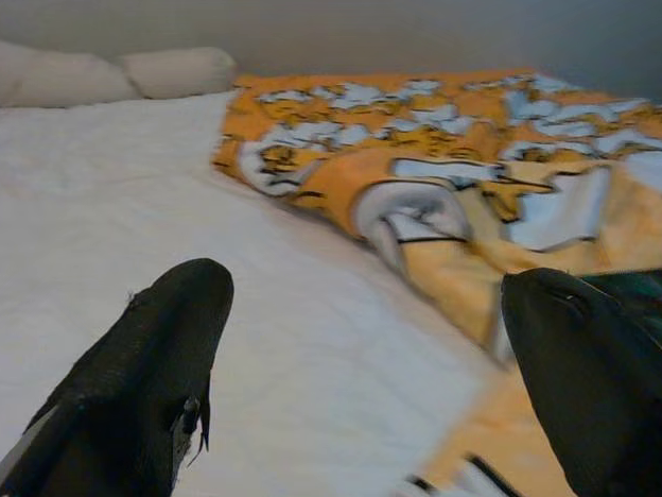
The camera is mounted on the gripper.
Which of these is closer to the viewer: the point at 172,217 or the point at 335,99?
The point at 172,217.
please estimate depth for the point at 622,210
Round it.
41 centimetres.
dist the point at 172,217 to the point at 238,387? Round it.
30 centimetres.
